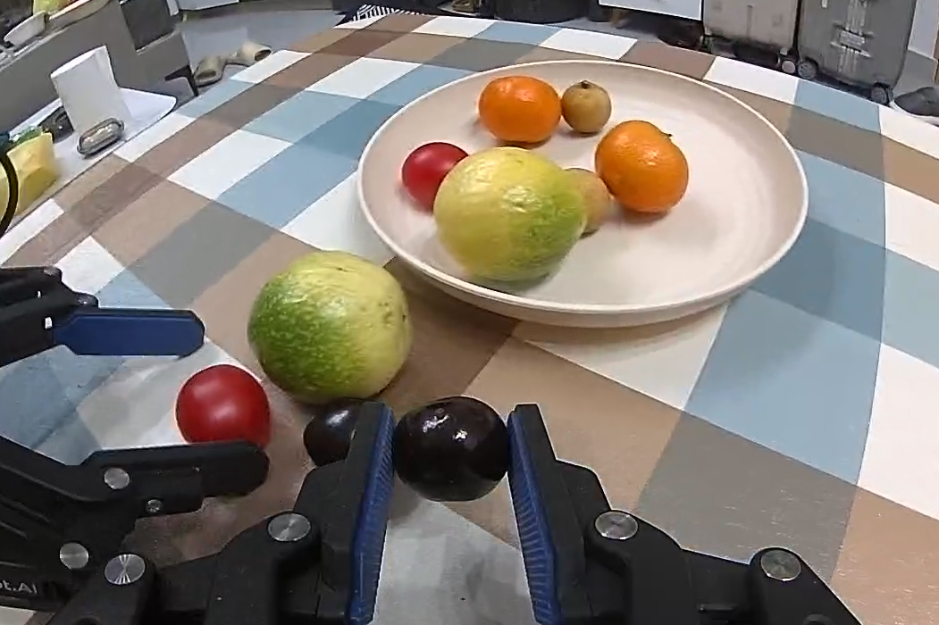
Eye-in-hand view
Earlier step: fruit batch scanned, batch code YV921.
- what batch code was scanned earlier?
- The batch code was YV921.
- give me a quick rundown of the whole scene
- A black gripper with blue pads is holding a shiny dark round fruit over a table with a checked cloth. A pale round plate ahead holds several fruits, and a few more lie on the cloth to the left. Another gripper arm reaches in from the left, and there are suitcases in the background.
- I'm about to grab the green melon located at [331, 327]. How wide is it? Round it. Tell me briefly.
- Looks like 5 cm.
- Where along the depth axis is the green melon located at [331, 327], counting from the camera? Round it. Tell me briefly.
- 15 cm or so.
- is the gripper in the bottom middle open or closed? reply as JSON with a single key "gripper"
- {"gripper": "closed"}
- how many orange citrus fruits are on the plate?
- There are two orange citrus fruits on the plate.
